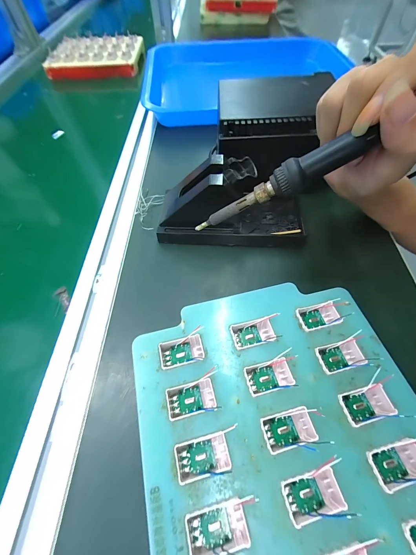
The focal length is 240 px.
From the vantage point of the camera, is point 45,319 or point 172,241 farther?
point 45,319

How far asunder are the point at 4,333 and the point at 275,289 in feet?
4.457

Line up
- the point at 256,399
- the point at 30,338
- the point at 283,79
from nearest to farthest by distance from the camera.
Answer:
the point at 256,399
the point at 283,79
the point at 30,338

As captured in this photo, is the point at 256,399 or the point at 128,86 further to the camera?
the point at 128,86

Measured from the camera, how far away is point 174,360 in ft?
0.597

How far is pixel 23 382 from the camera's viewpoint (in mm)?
1132

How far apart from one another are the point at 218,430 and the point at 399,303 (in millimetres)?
199

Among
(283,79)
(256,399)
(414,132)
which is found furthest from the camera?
(283,79)

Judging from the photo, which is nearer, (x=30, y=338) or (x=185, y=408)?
(x=185, y=408)

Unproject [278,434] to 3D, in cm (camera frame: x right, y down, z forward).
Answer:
(4.5, 10.1, 15.7)

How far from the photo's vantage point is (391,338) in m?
0.209

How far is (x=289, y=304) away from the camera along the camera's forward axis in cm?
19.9

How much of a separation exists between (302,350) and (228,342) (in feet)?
0.179

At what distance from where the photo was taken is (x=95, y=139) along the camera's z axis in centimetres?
84.3

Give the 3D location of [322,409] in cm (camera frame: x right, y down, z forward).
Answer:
(7.4, 8.5, 15.8)

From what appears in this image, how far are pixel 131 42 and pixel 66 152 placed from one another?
43.2cm

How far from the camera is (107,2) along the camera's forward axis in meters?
0.988

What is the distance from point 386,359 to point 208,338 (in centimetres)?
12.8

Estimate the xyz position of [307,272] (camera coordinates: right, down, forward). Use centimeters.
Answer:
(10.1, -0.5, 24.6)

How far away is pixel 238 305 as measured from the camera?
198 millimetres

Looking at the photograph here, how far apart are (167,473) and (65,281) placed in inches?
51.04

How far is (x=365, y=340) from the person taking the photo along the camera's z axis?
0.595ft

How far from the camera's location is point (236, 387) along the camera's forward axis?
0.165 metres
